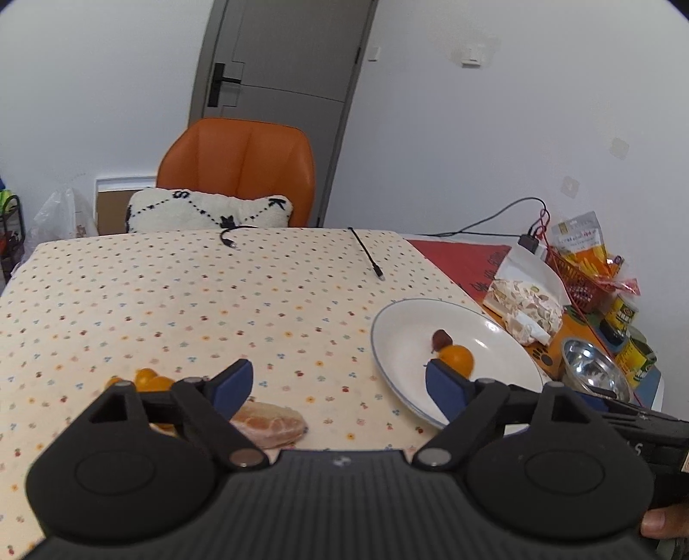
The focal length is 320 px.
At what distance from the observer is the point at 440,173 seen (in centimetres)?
116.9

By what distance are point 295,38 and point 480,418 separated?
72.82 inches

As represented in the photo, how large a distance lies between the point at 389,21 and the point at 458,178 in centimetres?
106.7

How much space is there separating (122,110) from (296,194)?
1.162 metres

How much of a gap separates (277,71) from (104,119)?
3.067 feet

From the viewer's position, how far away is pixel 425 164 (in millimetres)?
1232

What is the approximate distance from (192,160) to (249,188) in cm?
20.3

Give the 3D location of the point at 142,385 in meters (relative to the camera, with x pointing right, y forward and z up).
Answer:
(-0.161, 0.214, -0.079)

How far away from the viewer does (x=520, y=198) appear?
0.883 m

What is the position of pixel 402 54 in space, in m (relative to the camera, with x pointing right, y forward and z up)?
(0.300, 1.243, 1.144)

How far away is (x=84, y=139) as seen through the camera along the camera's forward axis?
1085 millimetres

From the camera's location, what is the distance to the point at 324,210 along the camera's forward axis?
6.589 feet

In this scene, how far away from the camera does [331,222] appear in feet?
6.399

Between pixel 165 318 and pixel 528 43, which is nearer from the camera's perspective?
pixel 165 318

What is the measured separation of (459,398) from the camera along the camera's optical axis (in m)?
0.106

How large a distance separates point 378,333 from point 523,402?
24.2 cm

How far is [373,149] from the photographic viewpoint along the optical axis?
1.530m

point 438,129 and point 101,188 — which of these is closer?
point 438,129

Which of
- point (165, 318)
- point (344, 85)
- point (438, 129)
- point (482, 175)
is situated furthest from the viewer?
point (344, 85)

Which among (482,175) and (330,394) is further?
(482,175)

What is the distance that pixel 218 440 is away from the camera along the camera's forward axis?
2.55 inches

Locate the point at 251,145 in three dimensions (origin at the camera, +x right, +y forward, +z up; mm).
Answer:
(-271, 878, 430)

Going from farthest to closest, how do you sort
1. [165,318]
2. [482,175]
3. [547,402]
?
1. [482,175]
2. [165,318]
3. [547,402]
